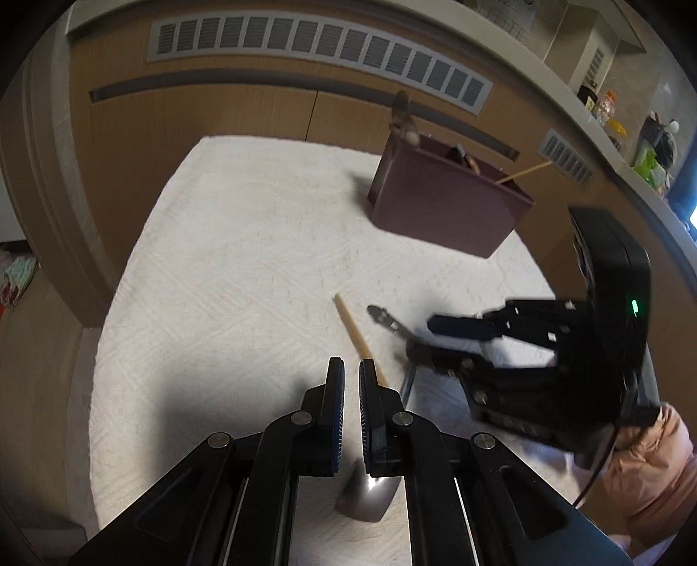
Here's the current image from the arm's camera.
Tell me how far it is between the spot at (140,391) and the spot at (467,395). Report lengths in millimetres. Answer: The real-world distance between the spot at (140,391) and the spot at (467,395) is approximately 202 millimetres.
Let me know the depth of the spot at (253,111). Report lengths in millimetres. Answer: The camera depth at the spot at (253,111) is 343 millimetres.
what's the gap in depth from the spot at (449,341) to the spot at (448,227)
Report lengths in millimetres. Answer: Subtracting the depth of the spot at (449,341) from that of the spot at (448,227) gives 64 millimetres.
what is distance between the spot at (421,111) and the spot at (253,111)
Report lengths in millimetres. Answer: The estimated distance from the spot at (253,111) to the spot at (421,111) is 289 millimetres.
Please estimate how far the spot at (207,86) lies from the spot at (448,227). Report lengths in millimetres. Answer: Between the spot at (207,86) and the spot at (448,227), the distance is 425 millimetres.
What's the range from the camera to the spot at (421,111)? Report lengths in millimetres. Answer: The camera sees the spot at (421,111) at a depth of 385 millimetres.
